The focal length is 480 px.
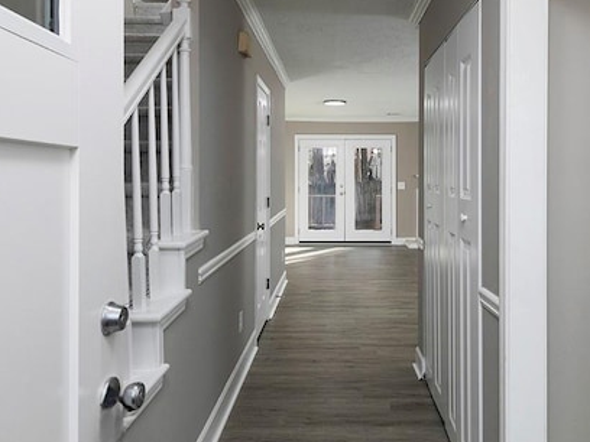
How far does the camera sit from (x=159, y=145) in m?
2.19

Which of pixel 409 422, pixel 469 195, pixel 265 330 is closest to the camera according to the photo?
pixel 469 195

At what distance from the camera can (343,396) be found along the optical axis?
296 cm

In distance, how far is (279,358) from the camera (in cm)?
357

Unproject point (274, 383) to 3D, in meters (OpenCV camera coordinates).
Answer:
(-0.12, 1.01, 3.16)

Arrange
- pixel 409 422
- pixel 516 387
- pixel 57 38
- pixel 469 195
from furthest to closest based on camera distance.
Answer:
1. pixel 409 422
2. pixel 469 195
3. pixel 516 387
4. pixel 57 38

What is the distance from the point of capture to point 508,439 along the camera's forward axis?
1579mm

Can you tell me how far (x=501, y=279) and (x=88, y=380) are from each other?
1.28m

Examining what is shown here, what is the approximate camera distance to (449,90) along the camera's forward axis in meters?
2.28

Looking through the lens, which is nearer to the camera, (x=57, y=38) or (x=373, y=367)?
(x=57, y=38)

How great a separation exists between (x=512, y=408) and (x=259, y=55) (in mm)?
3031

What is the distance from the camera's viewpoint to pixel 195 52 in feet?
6.65

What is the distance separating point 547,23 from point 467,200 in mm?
788

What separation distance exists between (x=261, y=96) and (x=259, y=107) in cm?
12

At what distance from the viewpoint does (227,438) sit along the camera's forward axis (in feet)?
8.32

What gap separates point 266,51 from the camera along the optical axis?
393 centimetres

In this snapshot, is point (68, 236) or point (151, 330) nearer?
point (68, 236)

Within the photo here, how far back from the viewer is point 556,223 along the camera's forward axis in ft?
4.99

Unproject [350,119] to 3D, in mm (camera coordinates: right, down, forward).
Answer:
(1049, -1908, 8767)

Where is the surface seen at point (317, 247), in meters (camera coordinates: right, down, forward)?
(0.43, 0.46, 8.77)

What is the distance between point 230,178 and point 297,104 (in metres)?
4.74

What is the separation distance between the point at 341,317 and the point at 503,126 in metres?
3.29
